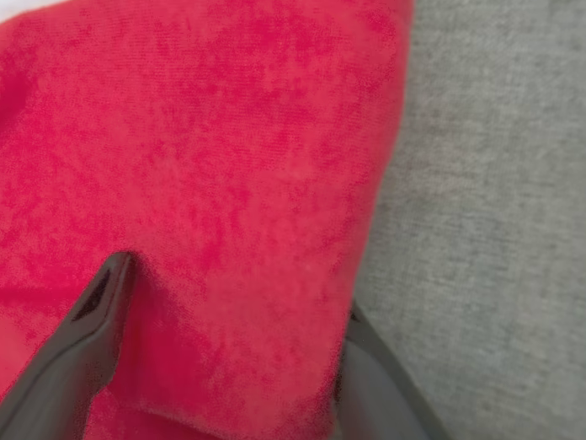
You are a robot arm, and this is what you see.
* **viewer distance to the spot at (449, 167):** 93 millimetres
* **viewer distance to the spot at (546, 401):** 85 millimetres
* **viewer distance to the spot at (451, 169):** 93 millimetres
* **viewer distance to the spot at (574, 184):** 87 millimetres
* **viewer distance to the spot at (502, 322):** 88 millimetres
* **viewer distance to the spot at (0, 262):** 119 millimetres
